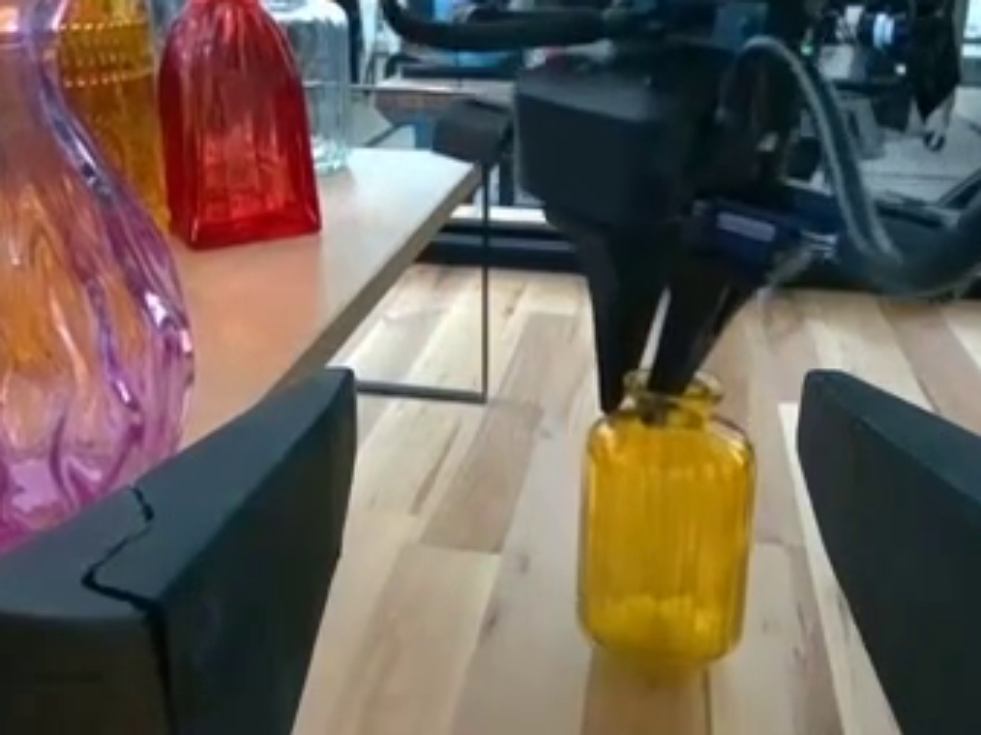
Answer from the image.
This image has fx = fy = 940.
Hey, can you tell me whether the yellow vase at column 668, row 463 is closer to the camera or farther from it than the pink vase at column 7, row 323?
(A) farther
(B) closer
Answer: A
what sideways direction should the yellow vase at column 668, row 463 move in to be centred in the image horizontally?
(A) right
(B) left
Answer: B
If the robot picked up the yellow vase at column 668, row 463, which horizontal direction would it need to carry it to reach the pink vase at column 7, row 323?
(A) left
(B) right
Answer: A
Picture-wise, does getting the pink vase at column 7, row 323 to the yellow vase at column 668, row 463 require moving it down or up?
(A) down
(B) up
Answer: A
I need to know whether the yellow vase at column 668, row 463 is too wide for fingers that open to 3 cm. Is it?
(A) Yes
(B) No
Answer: A
